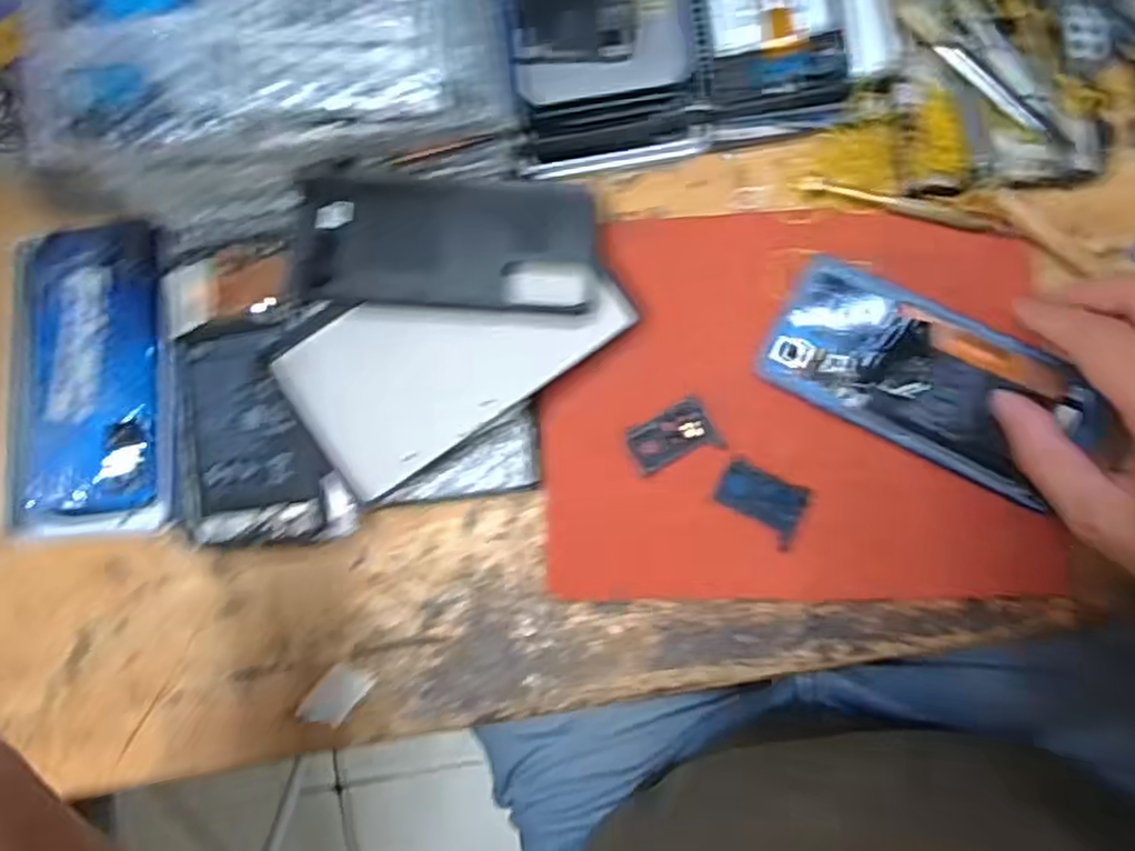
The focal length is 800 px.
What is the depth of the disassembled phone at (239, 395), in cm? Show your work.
Edge pixels: (250, 246), (268, 543)
Physical size parallel to the image plane ≈ 15.9 cm
Apparent size = √((268 - 250)² + (543 - 246)²) = 298 px
Depth = focal length · physical size / apparent size = 800 · 15.9 / 298 = 42.7 cm
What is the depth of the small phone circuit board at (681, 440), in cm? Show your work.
Edge pixels: (633, 458), (710, 420)
Physical size parallel to the image plane ≈ 4.5 cm
Apparent size = √((710 - 633)² + (458 - 420)²) = 86 px
Depth = focal length · physical size / apparent size = 800 · 4.5 / 86 = 41.9 cm
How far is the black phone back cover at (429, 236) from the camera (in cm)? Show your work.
Edge pixels: (297, 236), (600, 251)
Physical size parallel to the image plane ≈ 15.5 cm
Apparent size = √((600 - 297)² + (251 - 236)²) = 303 px
Depth = focal length · physical size / apparent size = 800 · 15.5 / 303 = 40.9 cm
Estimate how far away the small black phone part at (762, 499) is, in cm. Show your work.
Edge pixels: (717, 482), (800, 522)
Physical size parallel to the image plane ≈ 4.7 cm
Apparent size = √((800 - 717)² + (522 - 482)²) = 92 px
Depth = focal length · physical size / apparent size = 800 · 4.7 / 92 = 40.9 cm
